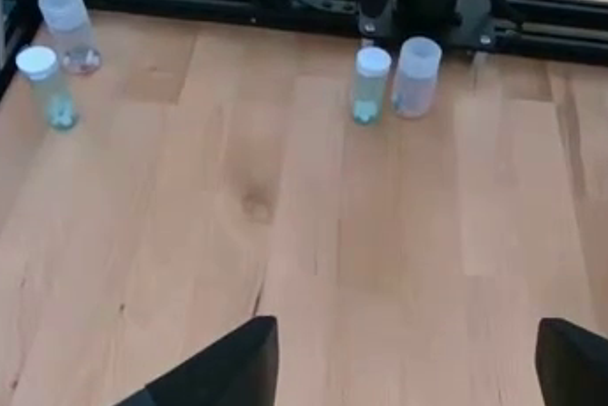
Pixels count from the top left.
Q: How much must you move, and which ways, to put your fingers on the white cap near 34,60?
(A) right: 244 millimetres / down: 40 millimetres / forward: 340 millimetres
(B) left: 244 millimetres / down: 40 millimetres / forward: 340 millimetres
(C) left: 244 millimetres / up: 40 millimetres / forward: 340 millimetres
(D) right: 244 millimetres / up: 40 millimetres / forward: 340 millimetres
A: C
